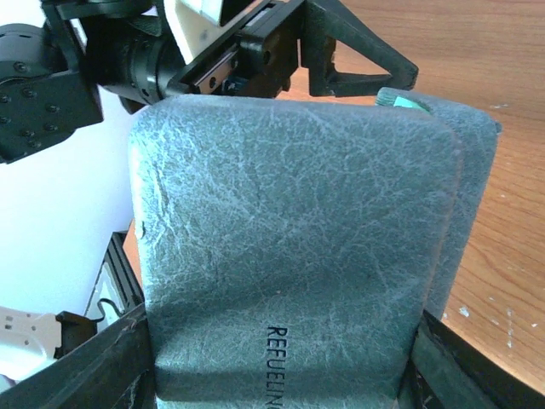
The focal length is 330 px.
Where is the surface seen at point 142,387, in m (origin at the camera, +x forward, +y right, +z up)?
(0.082, -0.032, -0.046)

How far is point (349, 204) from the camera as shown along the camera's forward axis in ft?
0.23

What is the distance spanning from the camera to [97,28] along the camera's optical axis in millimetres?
207

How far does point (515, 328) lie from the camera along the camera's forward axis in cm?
19.0

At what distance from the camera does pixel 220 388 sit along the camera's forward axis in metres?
0.09

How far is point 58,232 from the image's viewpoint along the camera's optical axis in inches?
26.55

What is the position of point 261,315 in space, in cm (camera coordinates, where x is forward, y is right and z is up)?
(7.9, -0.3, -2.7)

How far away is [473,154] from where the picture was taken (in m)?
0.08

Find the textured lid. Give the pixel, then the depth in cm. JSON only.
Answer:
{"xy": [289, 247], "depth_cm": 7.4}

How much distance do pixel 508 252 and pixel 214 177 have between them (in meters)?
0.21

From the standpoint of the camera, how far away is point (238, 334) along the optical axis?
0.265 feet

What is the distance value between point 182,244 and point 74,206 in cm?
70.5

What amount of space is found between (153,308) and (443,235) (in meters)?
0.07

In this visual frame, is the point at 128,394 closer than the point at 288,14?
Yes

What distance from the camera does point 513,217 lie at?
0.658 feet

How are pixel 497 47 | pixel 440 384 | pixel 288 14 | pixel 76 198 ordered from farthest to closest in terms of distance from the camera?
pixel 76 198 → pixel 497 47 → pixel 288 14 → pixel 440 384

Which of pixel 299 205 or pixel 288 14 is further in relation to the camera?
pixel 288 14

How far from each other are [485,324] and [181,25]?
0.24m
